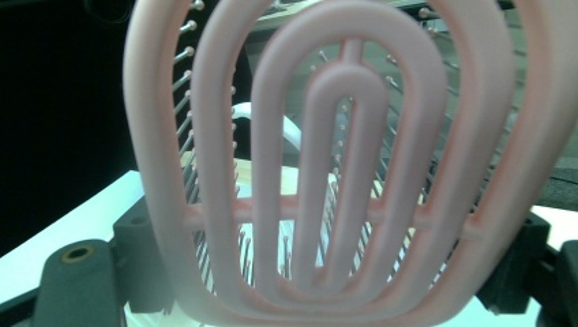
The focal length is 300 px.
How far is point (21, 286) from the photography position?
0.31 m

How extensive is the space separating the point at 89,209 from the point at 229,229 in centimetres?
45.1

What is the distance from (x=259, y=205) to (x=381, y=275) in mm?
34

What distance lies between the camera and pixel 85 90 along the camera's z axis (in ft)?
3.69

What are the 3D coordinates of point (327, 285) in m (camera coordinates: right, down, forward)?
(0.009, 0.029, 0.071)

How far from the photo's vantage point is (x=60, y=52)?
1051mm

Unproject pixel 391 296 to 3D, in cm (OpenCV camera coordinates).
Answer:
(2.5, 3.3, 7.3)

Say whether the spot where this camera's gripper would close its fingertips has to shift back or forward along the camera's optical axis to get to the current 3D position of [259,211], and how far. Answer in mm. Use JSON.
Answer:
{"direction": "back", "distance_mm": 47}

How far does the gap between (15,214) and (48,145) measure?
249 millimetres

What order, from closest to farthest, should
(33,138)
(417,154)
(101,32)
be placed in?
1. (417,154)
2. (33,138)
3. (101,32)

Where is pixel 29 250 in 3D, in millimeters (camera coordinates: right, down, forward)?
(-326, 109, 370)

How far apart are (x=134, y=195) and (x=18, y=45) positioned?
941 mm

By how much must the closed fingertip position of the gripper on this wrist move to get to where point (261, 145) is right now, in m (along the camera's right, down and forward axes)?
(-0.014, -0.010, -0.051)

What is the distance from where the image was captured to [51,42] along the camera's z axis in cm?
102.6

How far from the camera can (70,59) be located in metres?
1.08

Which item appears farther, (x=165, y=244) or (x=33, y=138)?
(x=33, y=138)

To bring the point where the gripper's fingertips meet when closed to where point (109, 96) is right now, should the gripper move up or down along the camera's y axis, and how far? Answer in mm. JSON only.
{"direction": "up", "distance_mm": 280}

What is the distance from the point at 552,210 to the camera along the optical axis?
0.26 meters

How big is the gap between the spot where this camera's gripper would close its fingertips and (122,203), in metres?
0.39

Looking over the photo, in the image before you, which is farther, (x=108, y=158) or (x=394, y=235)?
(x=108, y=158)

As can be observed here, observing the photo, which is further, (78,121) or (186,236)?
(78,121)

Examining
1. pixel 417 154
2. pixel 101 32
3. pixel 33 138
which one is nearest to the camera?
pixel 417 154

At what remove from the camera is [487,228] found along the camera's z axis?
0.07 meters

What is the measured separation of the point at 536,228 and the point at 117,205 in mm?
455

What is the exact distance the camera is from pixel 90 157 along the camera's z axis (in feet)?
3.81

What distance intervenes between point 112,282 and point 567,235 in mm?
326

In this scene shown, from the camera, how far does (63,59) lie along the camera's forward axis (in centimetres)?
106.0
